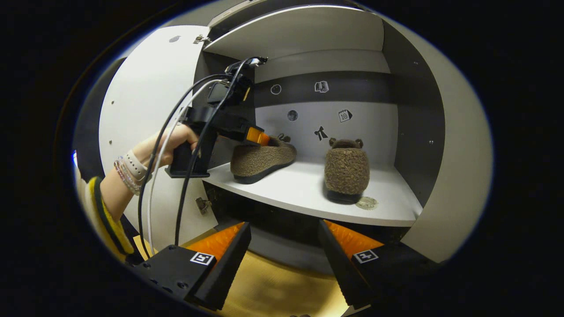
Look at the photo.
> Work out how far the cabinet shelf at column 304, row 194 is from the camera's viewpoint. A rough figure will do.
It's about 23 centimeters away.
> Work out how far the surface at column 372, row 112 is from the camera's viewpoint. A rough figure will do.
It's about 32 centimeters away.
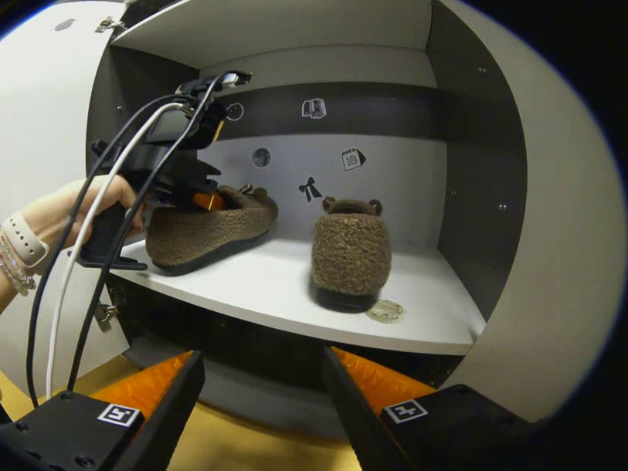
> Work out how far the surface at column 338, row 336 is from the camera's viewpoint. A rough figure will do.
It's about 18 centimeters away.
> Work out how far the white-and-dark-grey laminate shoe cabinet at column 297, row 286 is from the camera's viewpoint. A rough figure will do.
It's about 25 centimeters away.
